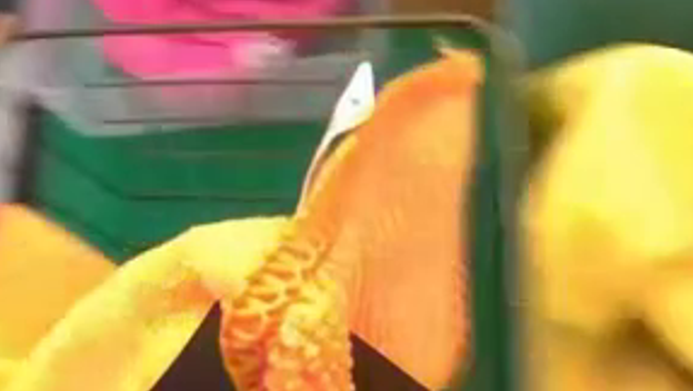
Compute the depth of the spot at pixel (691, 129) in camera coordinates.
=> Approx. 272 mm.
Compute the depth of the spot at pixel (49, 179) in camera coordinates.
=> Approx. 433 mm.
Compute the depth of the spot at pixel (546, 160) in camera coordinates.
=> Approx. 282 mm.
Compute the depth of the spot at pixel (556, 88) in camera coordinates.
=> Approx. 299 mm.
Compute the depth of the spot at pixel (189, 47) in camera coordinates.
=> Approx. 404 mm.
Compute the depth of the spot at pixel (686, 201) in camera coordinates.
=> Approx. 271 mm.
